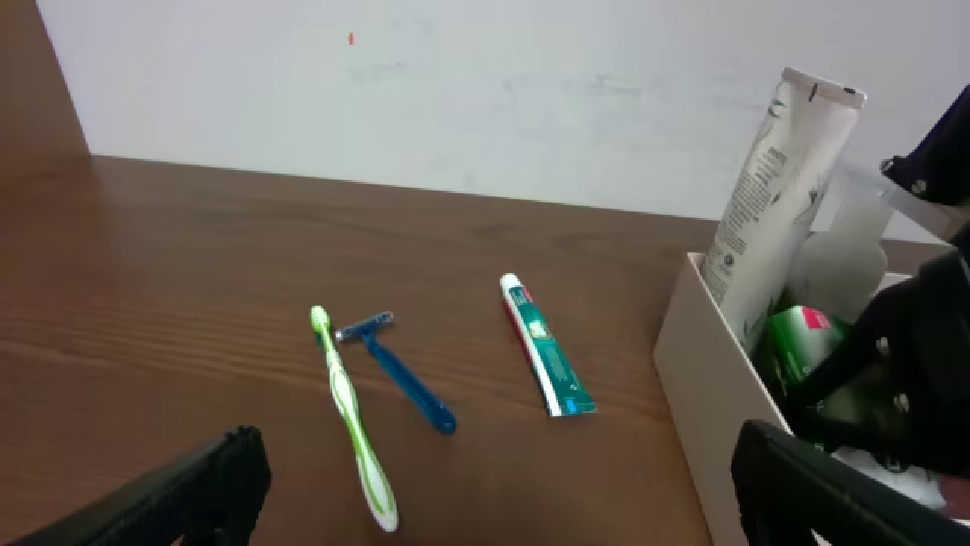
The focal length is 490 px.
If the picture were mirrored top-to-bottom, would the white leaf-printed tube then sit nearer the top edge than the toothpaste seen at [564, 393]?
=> no
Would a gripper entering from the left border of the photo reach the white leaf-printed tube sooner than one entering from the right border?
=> no
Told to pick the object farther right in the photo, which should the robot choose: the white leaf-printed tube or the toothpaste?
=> the white leaf-printed tube
